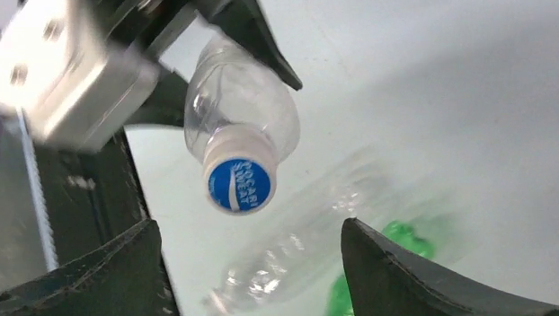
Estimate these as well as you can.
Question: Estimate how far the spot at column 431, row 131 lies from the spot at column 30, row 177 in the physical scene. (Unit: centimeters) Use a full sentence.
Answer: In the real scene, the spot at column 30, row 177 and the spot at column 431, row 131 are separated by 52.4 centimeters, point to point.

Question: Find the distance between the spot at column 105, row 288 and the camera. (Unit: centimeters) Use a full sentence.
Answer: The spot at column 105, row 288 is at a depth of 8.9 centimeters.

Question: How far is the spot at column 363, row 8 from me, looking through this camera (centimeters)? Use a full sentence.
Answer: The estimated depth of the spot at column 363, row 8 from the camera is 58.1 centimeters.

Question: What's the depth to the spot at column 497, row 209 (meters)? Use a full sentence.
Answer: The z-distance from the camera to the spot at column 497, row 209 is 0.477 meters.

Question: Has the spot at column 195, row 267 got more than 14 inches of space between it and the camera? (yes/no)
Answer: Yes.

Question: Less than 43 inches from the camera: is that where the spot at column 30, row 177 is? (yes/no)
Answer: Yes.

